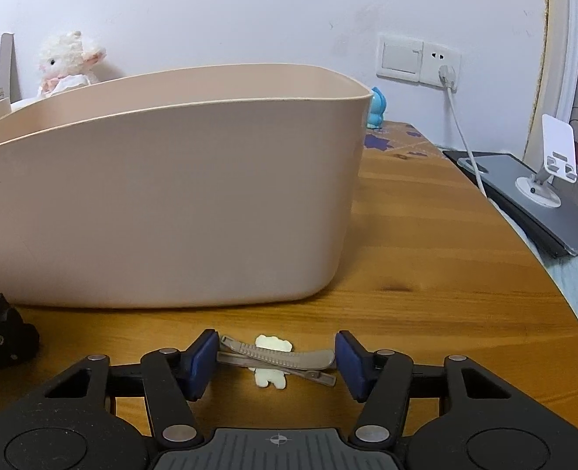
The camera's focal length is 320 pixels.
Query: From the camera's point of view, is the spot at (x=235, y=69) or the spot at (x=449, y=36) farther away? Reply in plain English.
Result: The more distant is the spot at (x=449, y=36).
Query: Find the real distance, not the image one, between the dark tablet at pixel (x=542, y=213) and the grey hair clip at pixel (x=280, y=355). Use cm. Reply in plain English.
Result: The distance is about 48.0 centimetres.
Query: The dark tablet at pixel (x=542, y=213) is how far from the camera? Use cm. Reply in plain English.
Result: 39.6 centimetres.
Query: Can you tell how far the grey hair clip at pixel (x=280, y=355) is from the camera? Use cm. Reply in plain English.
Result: Close to 14.5 centimetres.
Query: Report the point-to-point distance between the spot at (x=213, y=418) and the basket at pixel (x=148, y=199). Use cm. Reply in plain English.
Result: 9.9 centimetres
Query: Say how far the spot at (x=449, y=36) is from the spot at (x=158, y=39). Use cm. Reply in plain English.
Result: Around 54.1 centimetres, point to point.
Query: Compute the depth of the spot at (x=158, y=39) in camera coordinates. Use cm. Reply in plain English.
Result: I'd say 49.6 centimetres.
